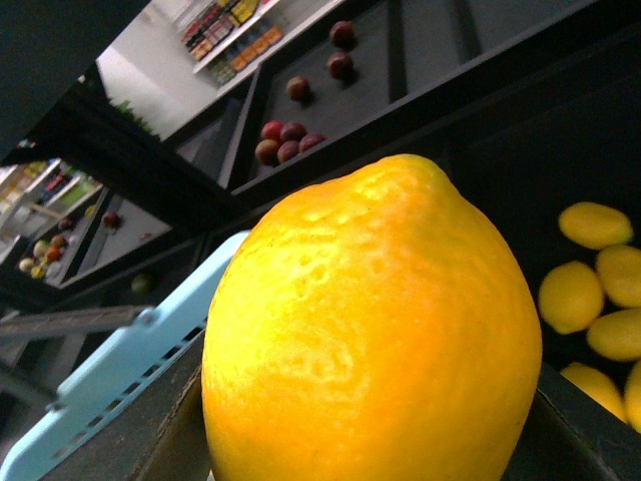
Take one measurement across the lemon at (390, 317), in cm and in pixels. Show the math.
True size ~ 6.0 cm
Edge pixels: (207, 317), (538, 317)
Size in the image = 538 - 207 = 331 px
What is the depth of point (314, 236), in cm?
6.6
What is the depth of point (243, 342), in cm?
6.3
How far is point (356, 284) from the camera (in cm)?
6.0
